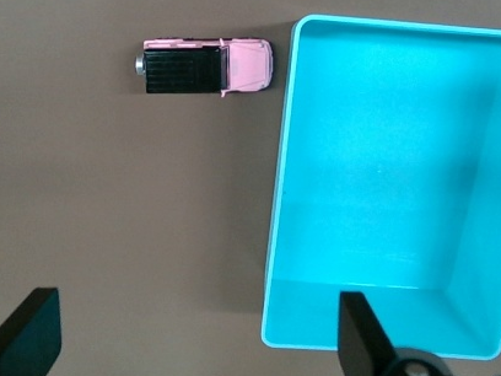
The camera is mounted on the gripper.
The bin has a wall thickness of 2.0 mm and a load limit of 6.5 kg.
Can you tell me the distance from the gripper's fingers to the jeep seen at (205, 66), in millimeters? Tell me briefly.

Around 311 millimetres, I'd say.

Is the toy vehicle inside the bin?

No, it's outside it.

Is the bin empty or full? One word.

Empty

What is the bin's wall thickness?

The bin's wall thickness is 2.0 mm.

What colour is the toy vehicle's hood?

Pink

